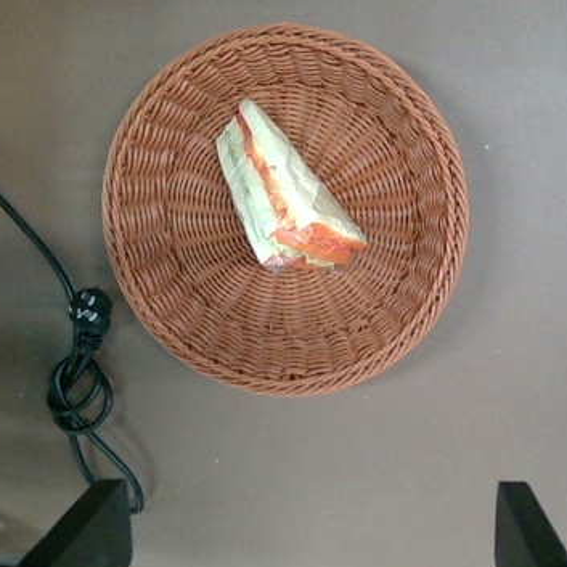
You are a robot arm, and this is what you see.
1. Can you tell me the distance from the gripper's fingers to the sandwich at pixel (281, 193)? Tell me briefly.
The distance from the fingertips to the sandwich at pixel (281, 193) is 30.2 cm.
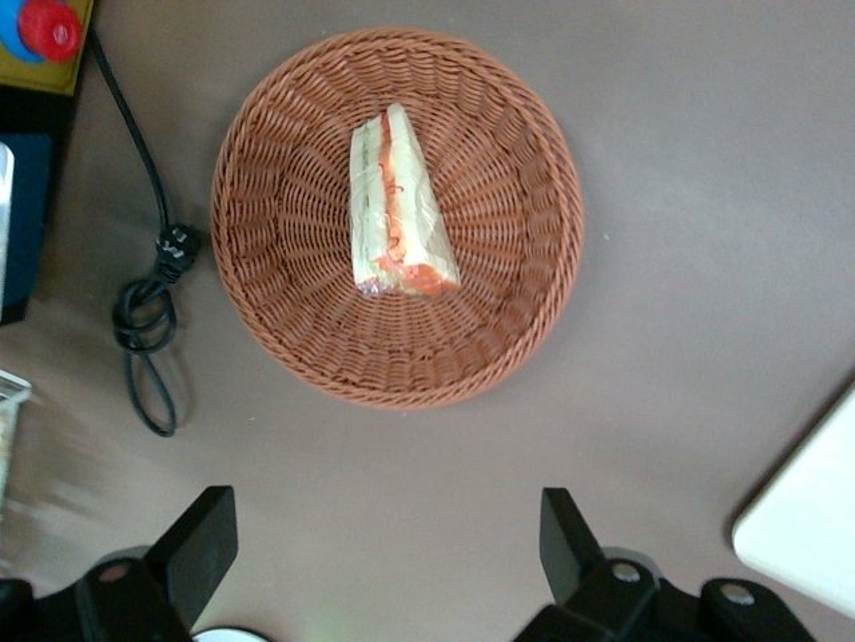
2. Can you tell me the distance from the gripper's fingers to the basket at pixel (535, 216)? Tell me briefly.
The distance from the fingertips to the basket at pixel (535, 216) is 30.8 cm.
